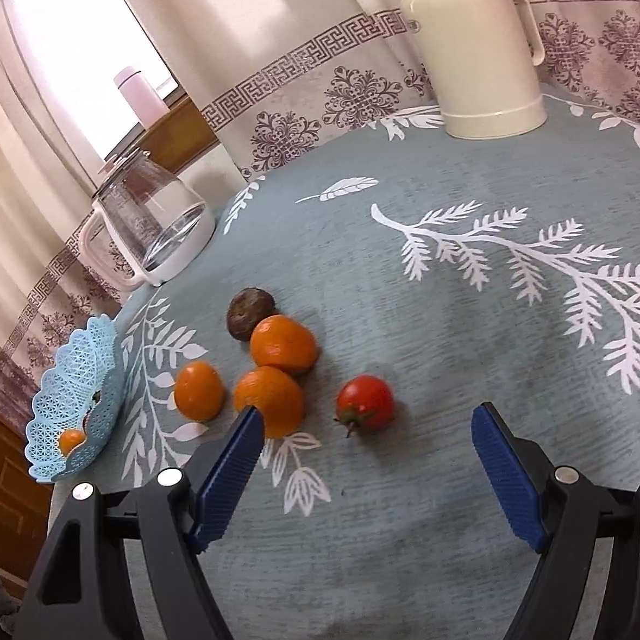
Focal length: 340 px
I need the width of the red tomato at (363, 406). [centimetres] Just the number. -> 2.6
How far apart are the pink handle at (86, 237) and the pale blue lattice basket at (86, 367) in real space, point to point? [centimetres] Just the number. -> 17.9
Give me the depth of the red tomato at (363, 406). [centimetres] Just the number. -> 14.4
